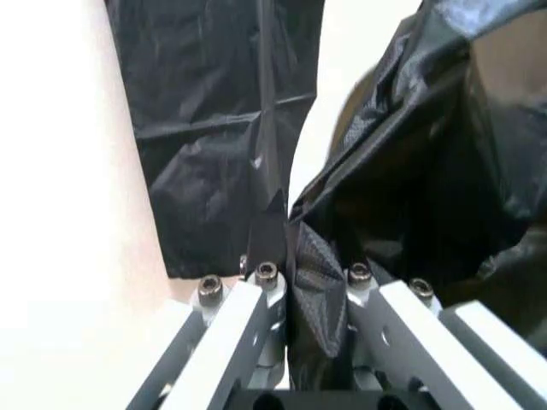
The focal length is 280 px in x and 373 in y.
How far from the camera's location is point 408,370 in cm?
6.9

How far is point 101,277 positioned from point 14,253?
8.6 cm

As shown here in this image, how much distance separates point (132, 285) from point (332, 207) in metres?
0.352

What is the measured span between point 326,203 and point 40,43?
30.2cm

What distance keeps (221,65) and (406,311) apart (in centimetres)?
26.0

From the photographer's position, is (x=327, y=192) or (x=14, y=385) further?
(x=14, y=385)

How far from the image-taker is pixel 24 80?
0.841 ft

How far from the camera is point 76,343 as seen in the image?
0.356 meters

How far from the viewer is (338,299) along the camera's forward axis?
0.086 m

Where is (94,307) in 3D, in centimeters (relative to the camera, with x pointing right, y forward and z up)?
(-23.1, 35.5, -9.7)

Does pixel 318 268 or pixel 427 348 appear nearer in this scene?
pixel 427 348

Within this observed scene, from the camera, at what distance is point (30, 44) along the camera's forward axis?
0.252 meters

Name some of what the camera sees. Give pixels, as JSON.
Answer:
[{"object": "film", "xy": [410, 170]}]

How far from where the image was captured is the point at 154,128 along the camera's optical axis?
0.927 feet

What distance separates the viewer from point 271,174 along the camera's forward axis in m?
0.331

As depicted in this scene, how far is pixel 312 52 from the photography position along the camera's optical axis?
0.391 m

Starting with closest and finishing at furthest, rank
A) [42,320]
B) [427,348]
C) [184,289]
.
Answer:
[427,348]
[42,320]
[184,289]

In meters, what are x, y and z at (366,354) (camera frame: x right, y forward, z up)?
(0.030, 0.087, -0.035)
